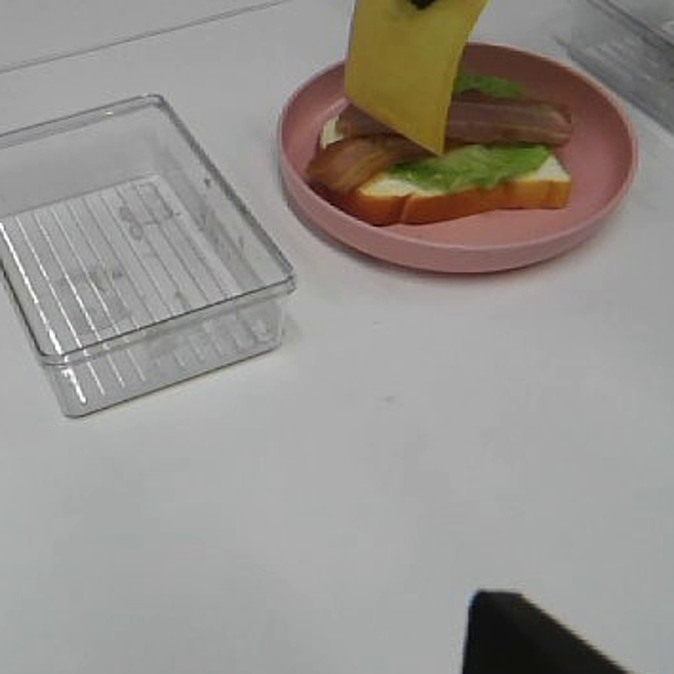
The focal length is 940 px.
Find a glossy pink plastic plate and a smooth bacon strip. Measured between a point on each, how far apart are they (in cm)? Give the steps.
Glossy pink plastic plate: pixel (507, 238), depth ≈ 54.0 cm
Smooth bacon strip: pixel (347, 162), depth ≈ 55.2 cm
Difference in the image plane ≈ 10.1 cm
Depth difference = 55.2 - 54.0 = 1.2 cm
Straight-line distance = √(difference in the image plane² + depth difference²) = √(10.1² + 1.2²) = 10.2 cm
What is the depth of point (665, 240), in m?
0.540
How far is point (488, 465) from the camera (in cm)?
44.2
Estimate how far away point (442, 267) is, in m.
0.517
